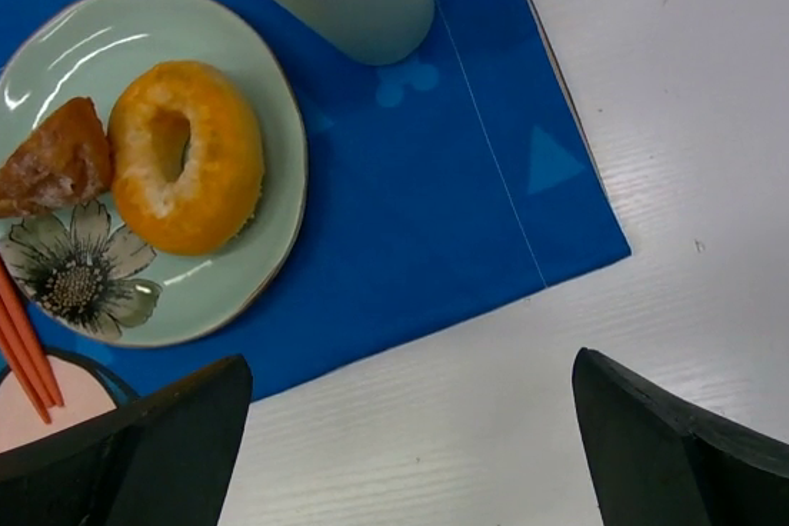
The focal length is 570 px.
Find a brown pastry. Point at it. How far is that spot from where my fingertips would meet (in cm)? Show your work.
Where the fingertips would meet: at (410, 367), depth ≈ 14.9 cm
Brown pastry: at (60, 167), depth ≈ 26.4 cm
Forward = object depth - fingertip depth = 26.4 - 14.9 = 11.5 cm
Right of the fingertips ≈ -16.9 cm
Down from the fingertips ≈ -7.9 cm
Straight-line distance = sqrt(forward^2 + right^2 + down^2) = sqrt(11.5^2 + (-16.9)^2 + (-7.9)^2) = 21.9 cm
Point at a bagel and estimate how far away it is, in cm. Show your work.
Position in the image: (185, 129)
Edge pixels: (181, 62), (192, 254)
Apparent size = sqrt((192 - 181)^2 + (254 - 62)^2) = 192 px
True size ≈ 9.7 cm
Distance from the camera = focal length * true size / apparent size = 570 * 9.7 / 192 = 28.8 cm
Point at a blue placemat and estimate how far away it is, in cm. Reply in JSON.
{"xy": [458, 197], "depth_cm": 30.4}
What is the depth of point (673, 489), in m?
0.09
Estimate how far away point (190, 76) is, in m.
0.28
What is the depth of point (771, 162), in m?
0.28
